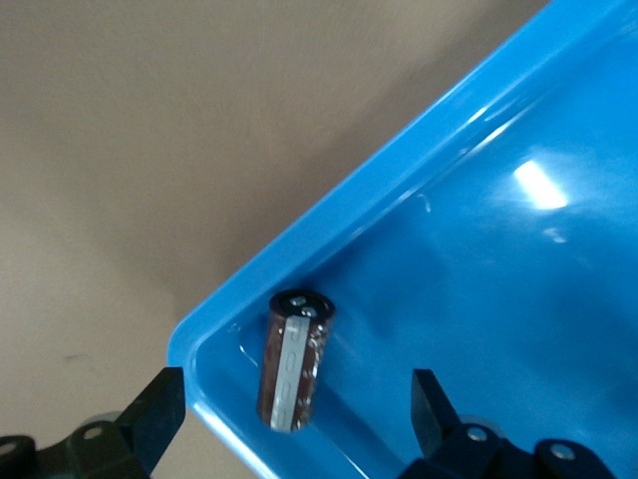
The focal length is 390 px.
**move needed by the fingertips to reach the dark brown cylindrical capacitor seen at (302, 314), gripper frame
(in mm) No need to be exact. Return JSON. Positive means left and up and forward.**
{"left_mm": -2, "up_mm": 32, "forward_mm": 1}

